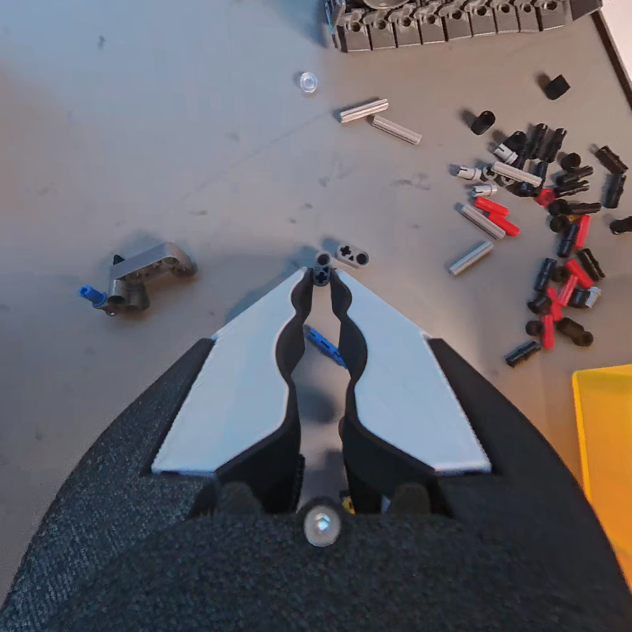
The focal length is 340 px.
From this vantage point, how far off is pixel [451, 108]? 15.8 centimeters
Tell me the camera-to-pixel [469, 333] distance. 16.0 centimeters
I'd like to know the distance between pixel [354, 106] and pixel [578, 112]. 11.2 centimeters
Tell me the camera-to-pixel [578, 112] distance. 16.1 centimeters
